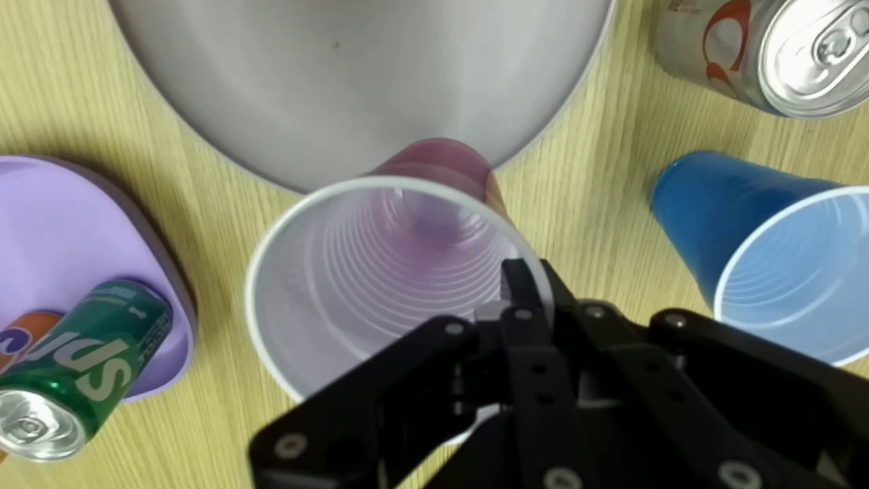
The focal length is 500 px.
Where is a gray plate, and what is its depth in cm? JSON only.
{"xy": [354, 74], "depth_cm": 28.6}
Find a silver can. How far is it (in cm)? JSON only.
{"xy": [760, 54], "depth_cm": 19.0}
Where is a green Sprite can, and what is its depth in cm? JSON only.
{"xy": [94, 354], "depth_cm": 28.4}
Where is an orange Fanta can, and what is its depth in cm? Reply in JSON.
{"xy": [30, 329], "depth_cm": 33.2}
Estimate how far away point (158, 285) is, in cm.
34.5
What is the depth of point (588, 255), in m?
0.339
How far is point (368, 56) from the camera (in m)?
0.282
